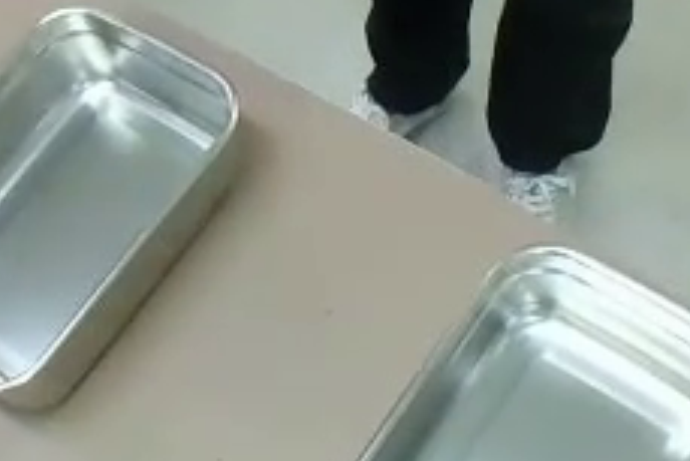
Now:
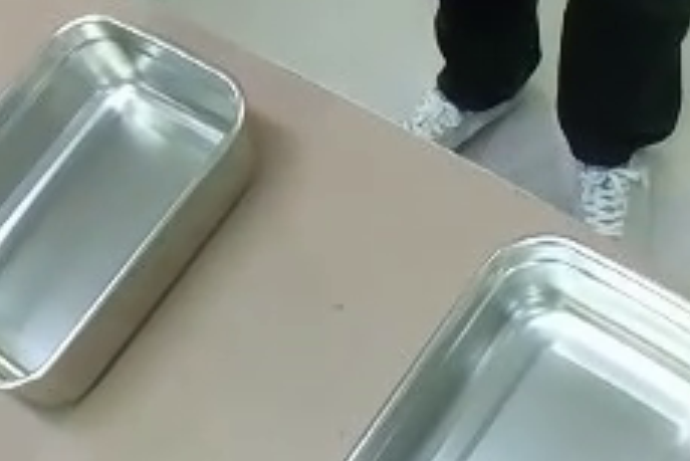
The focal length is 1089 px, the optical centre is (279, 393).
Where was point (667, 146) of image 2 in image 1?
[594, 154]
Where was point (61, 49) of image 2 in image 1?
[41, 41]
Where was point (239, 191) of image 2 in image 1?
[222, 192]
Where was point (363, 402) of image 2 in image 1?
[355, 409]
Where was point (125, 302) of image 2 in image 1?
[112, 304]
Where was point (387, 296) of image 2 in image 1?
[377, 302]
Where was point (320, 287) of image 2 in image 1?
[309, 292]
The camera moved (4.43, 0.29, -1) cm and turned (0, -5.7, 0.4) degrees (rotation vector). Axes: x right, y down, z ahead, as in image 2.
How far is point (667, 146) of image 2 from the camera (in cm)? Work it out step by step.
In image 1: (594, 154)
Lens distortion: too large to triangulate
Estimated depth ≈ 145.2 cm
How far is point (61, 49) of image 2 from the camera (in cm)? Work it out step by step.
In image 1: (41, 41)
Lens distortion: too large to triangulate
Estimated depth ≈ 54.0 cm
